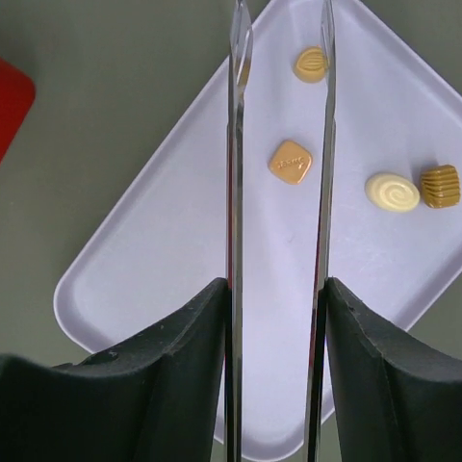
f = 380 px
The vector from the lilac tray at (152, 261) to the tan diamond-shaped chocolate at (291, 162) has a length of 12.5 centimeters.
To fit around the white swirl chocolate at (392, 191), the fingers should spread 2.6 centimeters.
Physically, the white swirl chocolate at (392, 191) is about 3.9 centimeters in length.
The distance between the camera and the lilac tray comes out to 27.8 centimeters.
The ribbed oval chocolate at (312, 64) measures 2.1 centimeters across.
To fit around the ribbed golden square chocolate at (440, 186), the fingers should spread 2.5 centimeters.
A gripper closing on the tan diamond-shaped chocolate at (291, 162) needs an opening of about 2.6 centimeters.
